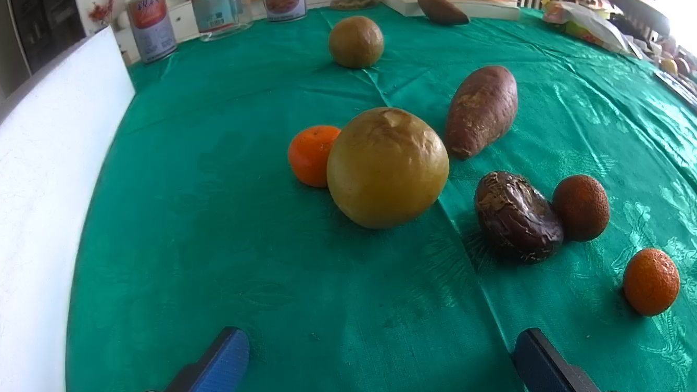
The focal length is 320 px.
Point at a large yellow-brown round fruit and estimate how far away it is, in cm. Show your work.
Pixel: (387, 166)
Edges: (342, 211), (428, 125)
Size in pixels = sqrt((428 - 342)^2 + (211 - 125)^2) = 122 px
Actual size: about 4.9 cm
Distance = focal length * actual size / size in pixels = 320 * 4.9 / 122 = 12.9 cm
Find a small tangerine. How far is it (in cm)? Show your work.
Pixel: (309, 155)
Edges: (303, 184), (318, 126)
Size in pixels = sqrt((318 - 303)^2 + (184 - 126)^2) = 60 px
Actual size: about 3.0 cm
Distance = focal length * actual size / size in pixels = 320 * 3.0 / 60 = 16.0 cm
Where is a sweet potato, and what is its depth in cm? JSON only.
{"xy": [483, 111], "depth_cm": 15.8}
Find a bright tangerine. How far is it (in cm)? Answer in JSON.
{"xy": [650, 281], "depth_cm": 10.3}
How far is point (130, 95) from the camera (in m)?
0.259
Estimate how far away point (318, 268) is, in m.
0.133
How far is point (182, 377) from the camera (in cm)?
7.4
